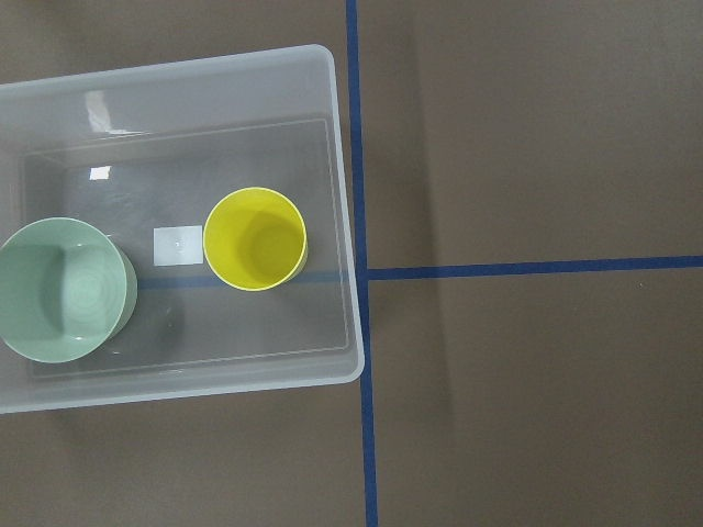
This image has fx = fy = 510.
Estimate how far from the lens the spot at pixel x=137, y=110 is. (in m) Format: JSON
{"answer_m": 0.427}
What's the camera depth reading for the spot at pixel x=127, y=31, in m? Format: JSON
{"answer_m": 0.481}
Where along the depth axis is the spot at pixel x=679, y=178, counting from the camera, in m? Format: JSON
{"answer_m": 0.442}
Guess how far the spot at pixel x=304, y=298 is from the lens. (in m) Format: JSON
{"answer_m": 0.451}
